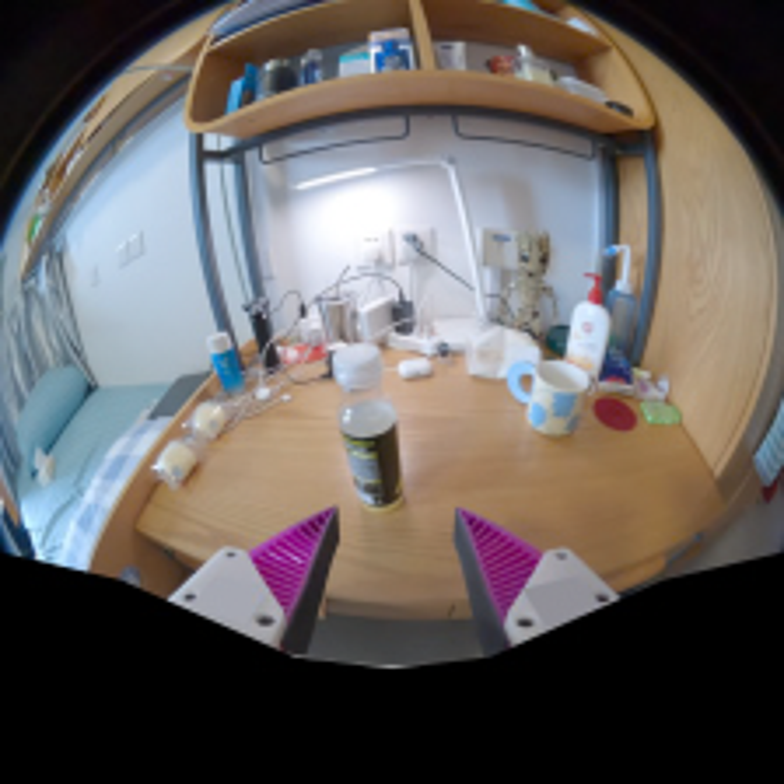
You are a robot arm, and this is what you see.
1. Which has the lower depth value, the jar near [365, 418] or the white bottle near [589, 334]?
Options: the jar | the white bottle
the jar
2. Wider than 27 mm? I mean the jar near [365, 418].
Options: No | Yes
Yes
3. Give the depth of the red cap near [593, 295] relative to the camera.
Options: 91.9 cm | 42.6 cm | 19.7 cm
42.6 cm
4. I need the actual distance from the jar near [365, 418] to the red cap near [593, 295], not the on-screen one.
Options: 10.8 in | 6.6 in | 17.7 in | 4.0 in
17.7 in
